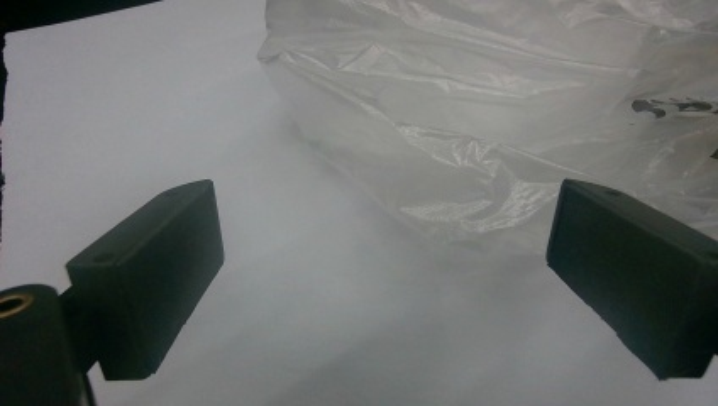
What distance separates pixel (640, 279) from the camera?

2.7 in

What distance separates pixel (204, 381) from the camera?

4.9 in

What distance separates pixel (193, 98) from the camera?

9.8 in

What distance separates pixel (463, 389) from the camera?

4.8 in

What distance separates pixel (622, 142) from the camera?

5.9 in

What distance separates pixel (539, 114) from the camera?

5.5 in

Estimate the distance from the camera to pixel (312, 26).

6.3 in

